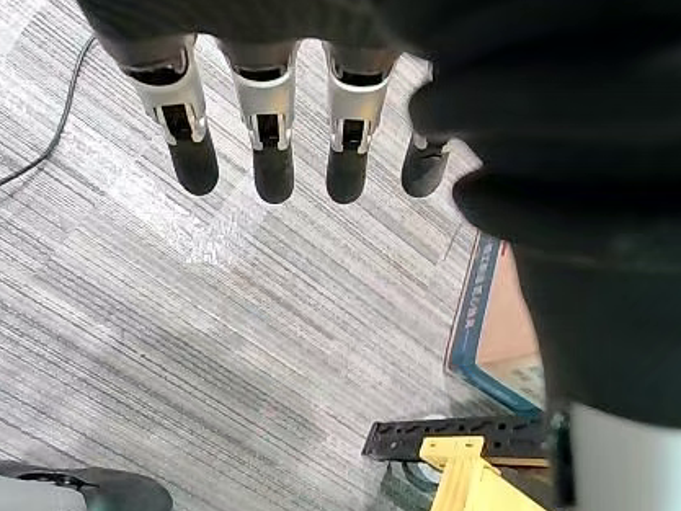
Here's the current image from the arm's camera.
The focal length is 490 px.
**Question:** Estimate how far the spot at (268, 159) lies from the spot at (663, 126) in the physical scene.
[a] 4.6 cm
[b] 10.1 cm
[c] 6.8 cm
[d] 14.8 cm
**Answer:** [d] 14.8 cm

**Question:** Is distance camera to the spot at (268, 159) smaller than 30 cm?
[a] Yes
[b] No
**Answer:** [a] Yes

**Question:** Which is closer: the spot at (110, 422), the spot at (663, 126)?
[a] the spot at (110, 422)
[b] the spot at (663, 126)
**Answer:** [b] the spot at (663, 126)

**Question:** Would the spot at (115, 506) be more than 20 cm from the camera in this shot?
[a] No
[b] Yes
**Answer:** [b] Yes

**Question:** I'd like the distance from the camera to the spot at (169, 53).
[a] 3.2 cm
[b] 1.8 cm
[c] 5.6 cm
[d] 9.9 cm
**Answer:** [d] 9.9 cm

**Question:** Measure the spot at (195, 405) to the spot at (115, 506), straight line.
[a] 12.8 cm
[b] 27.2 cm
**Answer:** [a] 12.8 cm

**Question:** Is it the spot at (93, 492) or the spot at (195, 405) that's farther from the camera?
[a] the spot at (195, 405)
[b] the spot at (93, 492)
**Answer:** [a] the spot at (195, 405)

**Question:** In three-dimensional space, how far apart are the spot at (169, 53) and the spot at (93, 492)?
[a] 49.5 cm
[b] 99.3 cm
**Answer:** [a] 49.5 cm

